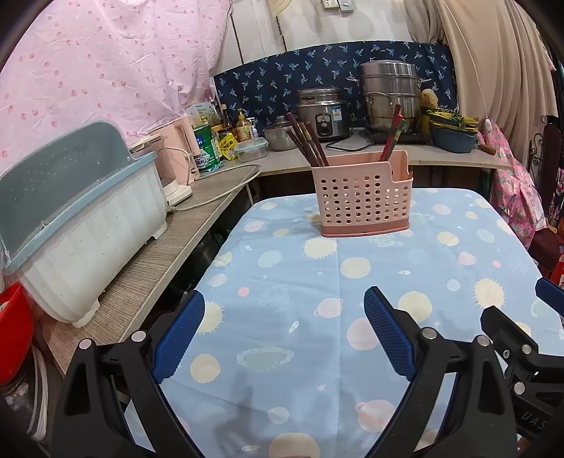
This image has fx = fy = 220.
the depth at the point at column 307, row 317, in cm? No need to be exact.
28 cm
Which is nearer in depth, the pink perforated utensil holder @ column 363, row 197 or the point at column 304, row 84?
the pink perforated utensil holder @ column 363, row 197
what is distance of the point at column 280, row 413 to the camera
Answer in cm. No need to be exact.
18 cm
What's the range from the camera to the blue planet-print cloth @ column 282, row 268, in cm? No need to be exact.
38 cm
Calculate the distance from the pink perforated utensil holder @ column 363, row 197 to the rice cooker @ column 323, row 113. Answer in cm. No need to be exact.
67 cm
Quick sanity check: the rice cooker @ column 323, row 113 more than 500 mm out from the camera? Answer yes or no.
yes
